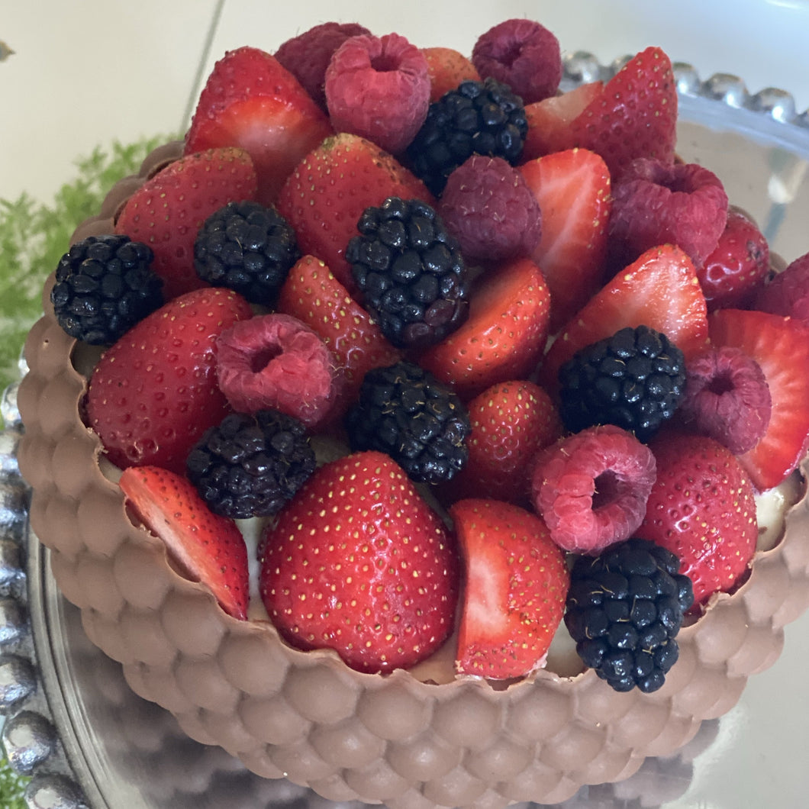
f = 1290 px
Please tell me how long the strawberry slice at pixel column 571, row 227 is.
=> Approx. 4.2 centimetres
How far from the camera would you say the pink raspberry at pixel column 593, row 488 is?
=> Approx. 21.2 centimetres
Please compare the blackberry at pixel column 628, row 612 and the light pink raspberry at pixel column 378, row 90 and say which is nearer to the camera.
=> The blackberry
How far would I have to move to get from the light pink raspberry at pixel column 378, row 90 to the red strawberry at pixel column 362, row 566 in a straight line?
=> Approx. 9.3 centimetres
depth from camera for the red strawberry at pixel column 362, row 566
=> Approx. 21.4 centimetres
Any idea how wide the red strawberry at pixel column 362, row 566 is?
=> Approx. 3.3 centimetres
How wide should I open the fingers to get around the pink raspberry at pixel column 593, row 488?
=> Approx. 2.2 centimetres
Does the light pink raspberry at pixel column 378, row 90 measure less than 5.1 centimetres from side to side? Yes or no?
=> Yes
